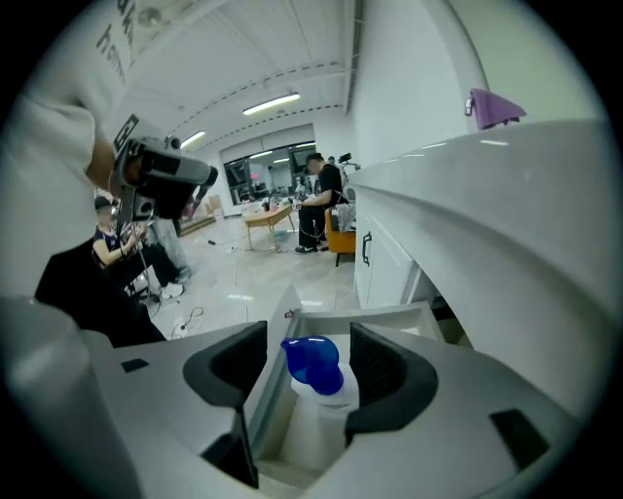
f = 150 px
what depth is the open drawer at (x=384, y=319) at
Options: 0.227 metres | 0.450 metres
0.227 metres
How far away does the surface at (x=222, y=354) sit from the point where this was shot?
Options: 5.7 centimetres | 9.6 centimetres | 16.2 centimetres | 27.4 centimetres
5.7 centimetres
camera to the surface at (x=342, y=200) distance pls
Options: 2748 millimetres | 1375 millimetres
1375 millimetres
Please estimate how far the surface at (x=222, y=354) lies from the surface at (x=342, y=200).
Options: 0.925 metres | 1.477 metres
1.477 metres
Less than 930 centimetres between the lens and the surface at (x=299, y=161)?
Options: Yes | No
Yes
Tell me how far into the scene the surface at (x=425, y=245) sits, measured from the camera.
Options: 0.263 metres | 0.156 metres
0.156 metres
